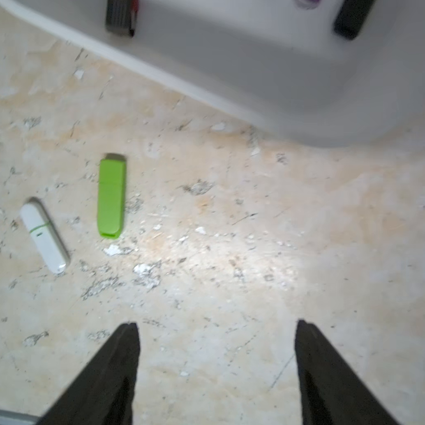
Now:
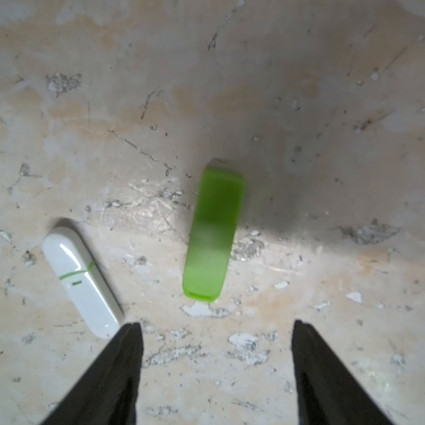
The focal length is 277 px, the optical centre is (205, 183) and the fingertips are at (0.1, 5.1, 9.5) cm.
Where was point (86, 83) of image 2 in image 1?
[43, 121]
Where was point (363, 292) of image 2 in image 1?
[204, 226]
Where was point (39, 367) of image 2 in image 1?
[18, 307]
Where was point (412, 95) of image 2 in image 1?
[198, 111]
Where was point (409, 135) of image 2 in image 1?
[203, 131]
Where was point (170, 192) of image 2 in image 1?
[89, 175]
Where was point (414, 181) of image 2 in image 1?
[212, 155]
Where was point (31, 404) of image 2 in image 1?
[14, 340]
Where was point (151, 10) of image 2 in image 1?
[71, 84]
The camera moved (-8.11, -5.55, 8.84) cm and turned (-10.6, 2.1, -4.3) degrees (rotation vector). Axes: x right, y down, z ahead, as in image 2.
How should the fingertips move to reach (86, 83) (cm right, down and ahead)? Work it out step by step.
Match in image 1: (43, 121)
Lens distortion: small
Corrected for the turn = (43, 121) rotated by (10.6, -2.1, 4.3) degrees = (25, 48)
Parallax in x = 25 - 86 = -61 px
Pixels from centre = 25 - 205 = -180 px
Depth = (focal length * move right - pixels from centre * move ahead) / parallax = (277 * (-8.11) - (-180) * 8.84) / (-61) = (-2246.47 - (-1591.2)) / (-61) = -655.27 / (-61) = 10.7 cm
Right of the camera: about -4.7 cm
Down from the camera: about -3.7 cm
From the fingertips = (right, down, depth) - fingertips = (-4.7, -3.7, 10.7) - (0.1, 5.1, 9.5) = (-4.8, -8.8, 1.2) cm
Would closing now pinch that exact spot? no
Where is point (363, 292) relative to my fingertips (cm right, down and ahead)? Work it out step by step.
Match in image 1: (204, 226)
Lens distortion: small
Corrected for the turn = (204, 226) rotated by (10.6, -2.1, 4.3) degrees = (193, 174)
Parallax in x = 193 - 363 = -170 px
Pixels from centre = 193 - 205 = -12 px
Depth = (focal length * move right - pixels from centre * move ahead) / parallax = (277 * (-8.11) - (-12) * 8.84) / (-170) = (-2246.47 - (-106.08)) / (-170) = -2140.39 / (-170) = 12.6 cm
Right of the camera: about 7.2 cm
Down from the camera: about 4.6 cm
From the fingertips = (right, down, depth) - fingertips = (7.2, 4.6, 12.6) - (0.1, 5.1, 9.5) = (7.1, -0.5, 3.1) cm
Would closing now pinch that exact spot? no
